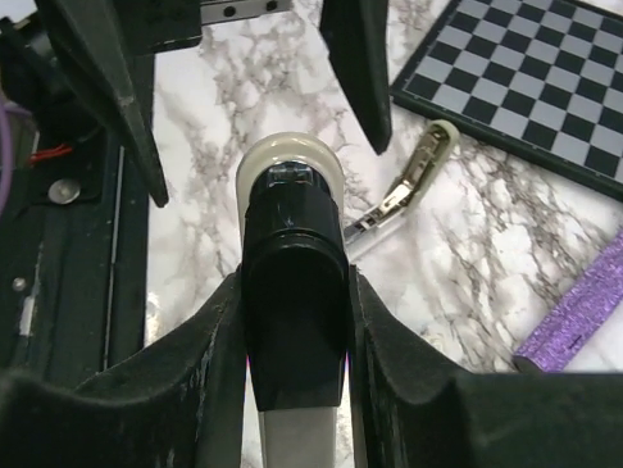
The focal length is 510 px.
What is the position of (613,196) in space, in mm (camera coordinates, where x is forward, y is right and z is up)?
(531, 325, 40)

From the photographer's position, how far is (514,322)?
0.460 metres

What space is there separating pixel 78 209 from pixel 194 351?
0.464 m

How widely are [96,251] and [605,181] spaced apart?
1.713ft

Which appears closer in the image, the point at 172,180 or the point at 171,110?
the point at 172,180

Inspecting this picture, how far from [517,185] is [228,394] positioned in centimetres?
50.8

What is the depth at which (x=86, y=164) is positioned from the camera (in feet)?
1.713

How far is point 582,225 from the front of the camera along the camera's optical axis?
20.42 inches

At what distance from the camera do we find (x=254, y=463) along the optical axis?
393mm

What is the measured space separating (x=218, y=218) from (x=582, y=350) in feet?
1.188

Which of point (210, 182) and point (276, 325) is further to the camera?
point (210, 182)

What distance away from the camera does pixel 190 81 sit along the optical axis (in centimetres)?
60.2

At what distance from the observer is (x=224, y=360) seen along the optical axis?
3.92 inches

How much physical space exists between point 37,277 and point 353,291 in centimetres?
42.2

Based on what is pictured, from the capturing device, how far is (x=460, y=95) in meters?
0.578

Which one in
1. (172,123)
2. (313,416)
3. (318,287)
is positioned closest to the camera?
(318,287)

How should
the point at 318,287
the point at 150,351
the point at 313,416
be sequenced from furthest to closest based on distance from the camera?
the point at 313,416, the point at 318,287, the point at 150,351

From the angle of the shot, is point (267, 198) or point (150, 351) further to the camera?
point (267, 198)

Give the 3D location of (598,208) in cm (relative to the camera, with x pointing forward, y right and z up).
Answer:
(53.0, 30.7, 2.8)

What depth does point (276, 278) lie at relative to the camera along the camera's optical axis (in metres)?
0.124

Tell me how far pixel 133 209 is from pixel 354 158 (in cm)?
23.7

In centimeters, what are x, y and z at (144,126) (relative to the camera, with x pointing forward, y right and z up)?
(17.1, -5.7, 3.7)

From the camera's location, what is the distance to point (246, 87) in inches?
23.61
